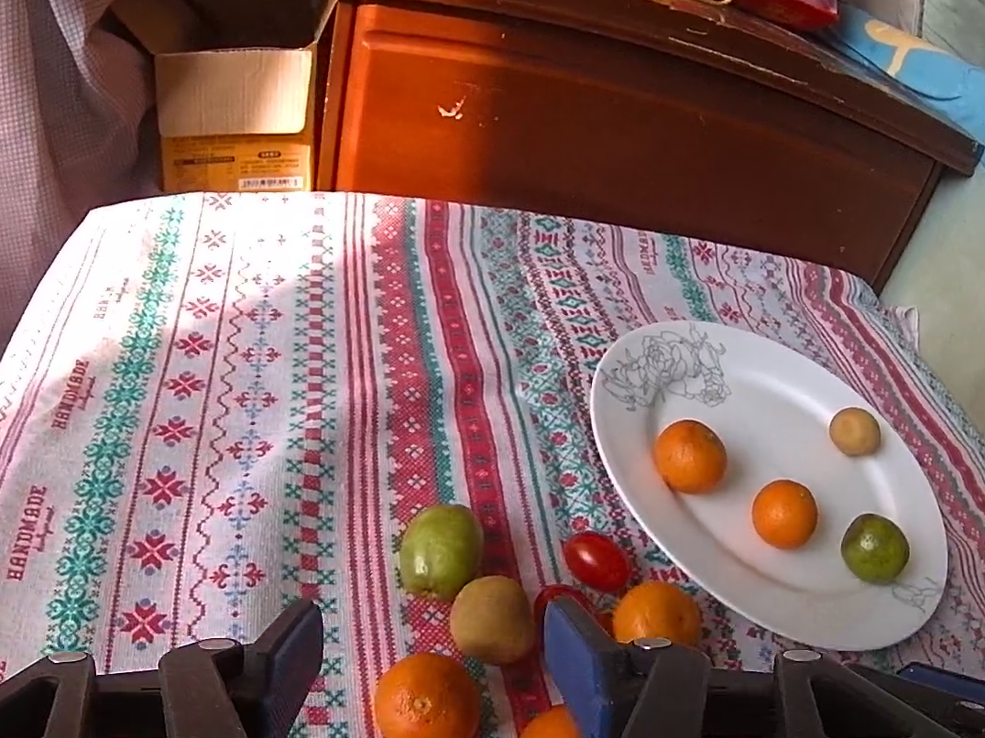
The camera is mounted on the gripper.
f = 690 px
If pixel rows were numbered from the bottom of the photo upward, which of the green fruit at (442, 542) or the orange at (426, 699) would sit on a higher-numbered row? the green fruit
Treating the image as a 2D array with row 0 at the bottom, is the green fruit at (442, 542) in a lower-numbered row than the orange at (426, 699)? no
